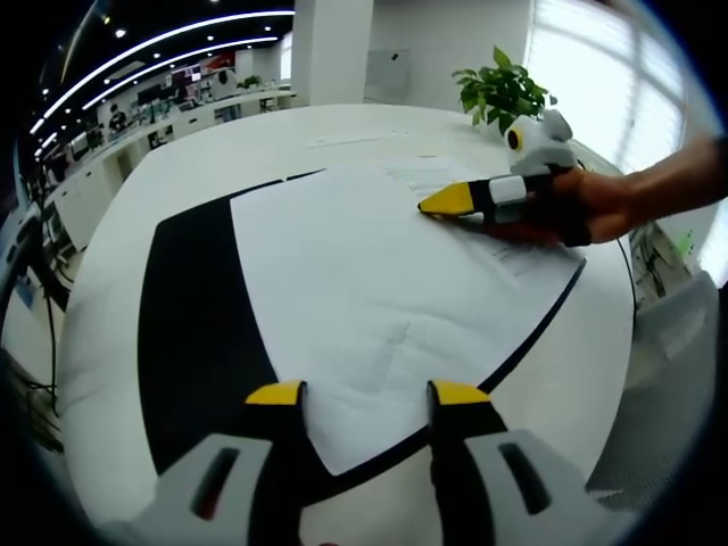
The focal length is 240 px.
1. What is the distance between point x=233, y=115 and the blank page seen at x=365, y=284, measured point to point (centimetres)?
466.0 centimetres.
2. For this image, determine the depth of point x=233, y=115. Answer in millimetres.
3067 millimetres.
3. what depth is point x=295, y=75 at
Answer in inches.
81.2 inches.
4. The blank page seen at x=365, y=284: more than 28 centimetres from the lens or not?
No.
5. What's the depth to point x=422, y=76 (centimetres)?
210.2 centimetres.
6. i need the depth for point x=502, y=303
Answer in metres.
0.166 metres.
